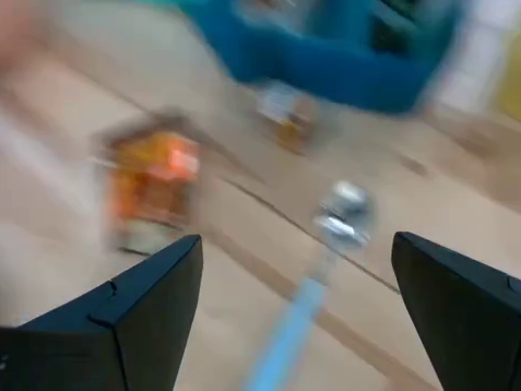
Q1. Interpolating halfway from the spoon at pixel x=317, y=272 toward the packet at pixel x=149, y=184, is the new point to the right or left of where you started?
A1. left

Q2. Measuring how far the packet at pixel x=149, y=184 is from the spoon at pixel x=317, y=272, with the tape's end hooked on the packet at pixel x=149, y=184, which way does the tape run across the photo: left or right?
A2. right

